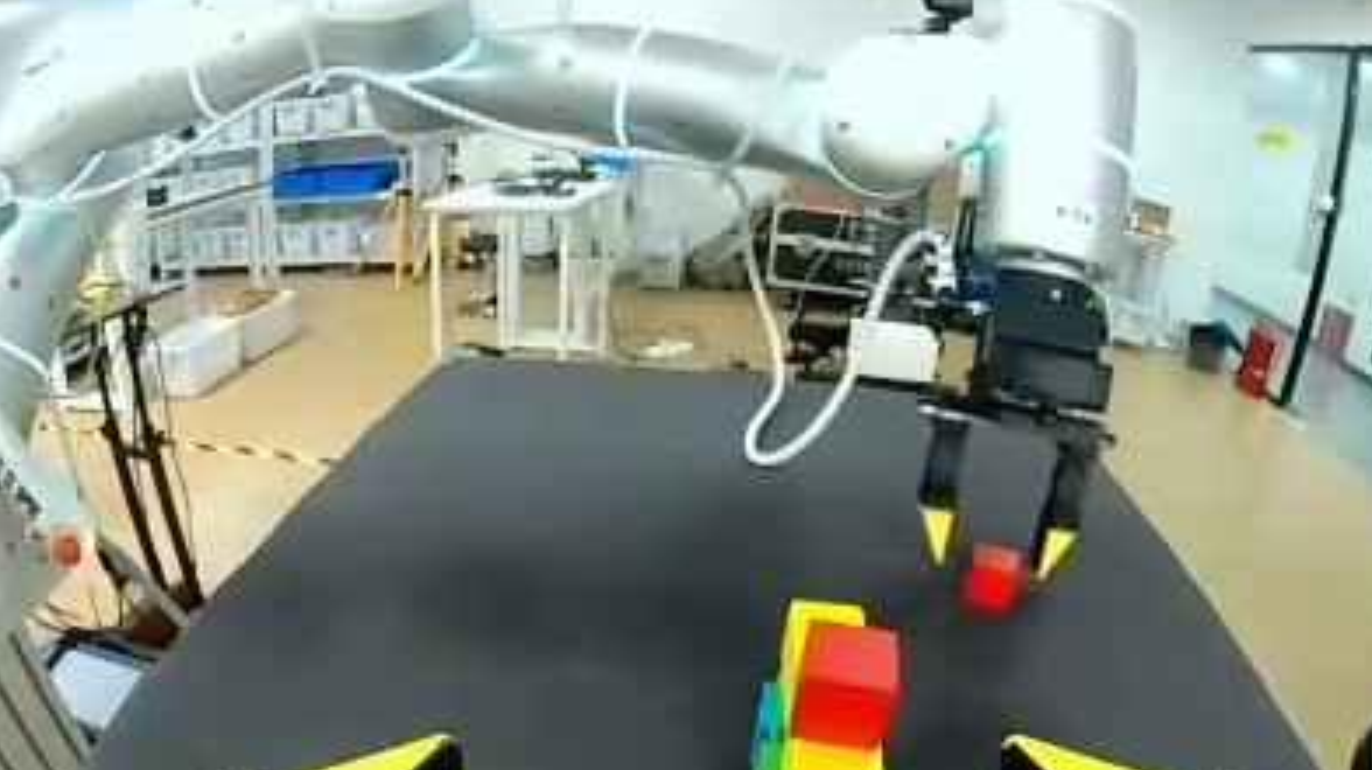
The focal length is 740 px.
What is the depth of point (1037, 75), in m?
0.38
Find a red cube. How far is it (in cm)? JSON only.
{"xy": [848, 673], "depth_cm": 22.2}
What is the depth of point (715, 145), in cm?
43.0
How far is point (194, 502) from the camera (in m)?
1.75
